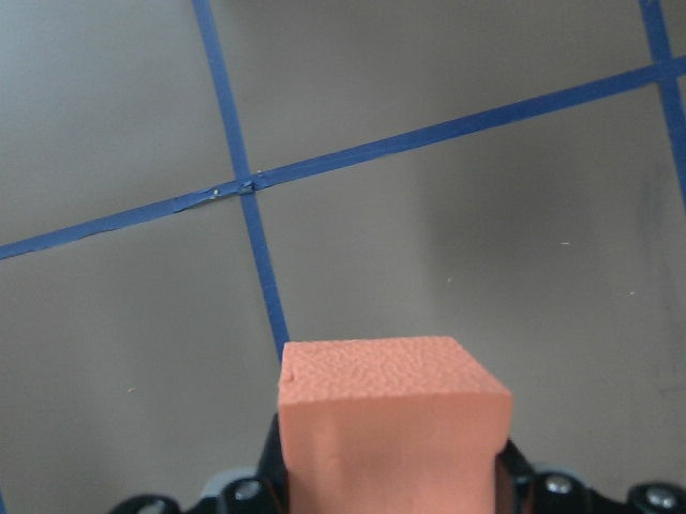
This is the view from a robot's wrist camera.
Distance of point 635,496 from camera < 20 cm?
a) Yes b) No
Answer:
a)
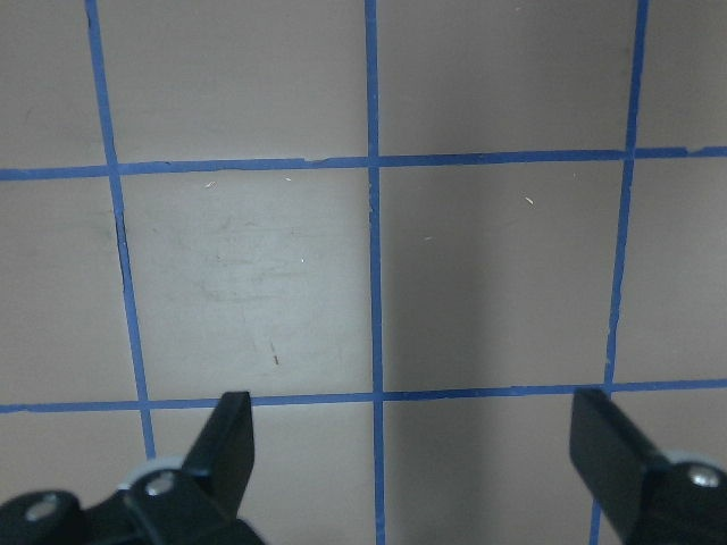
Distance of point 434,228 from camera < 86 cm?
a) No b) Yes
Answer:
b)
